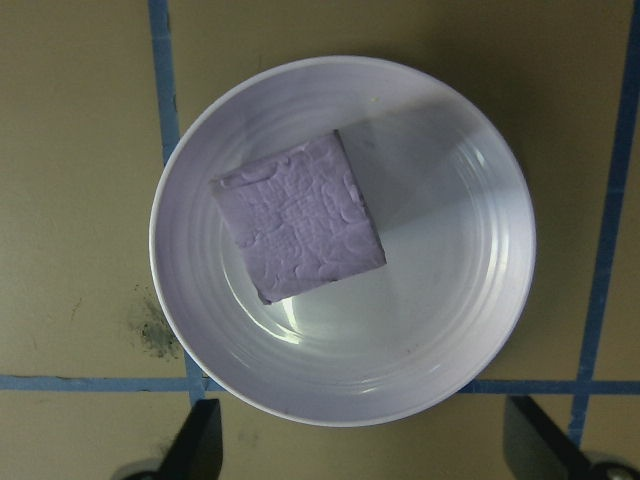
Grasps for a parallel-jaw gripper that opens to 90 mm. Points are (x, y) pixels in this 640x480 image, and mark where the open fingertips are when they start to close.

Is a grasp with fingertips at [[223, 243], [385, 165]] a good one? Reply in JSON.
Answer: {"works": true}

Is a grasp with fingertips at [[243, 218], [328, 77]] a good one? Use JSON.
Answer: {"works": false, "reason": "finger_hits_object"}

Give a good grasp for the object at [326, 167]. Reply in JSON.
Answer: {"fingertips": [[228, 238], [383, 178]]}

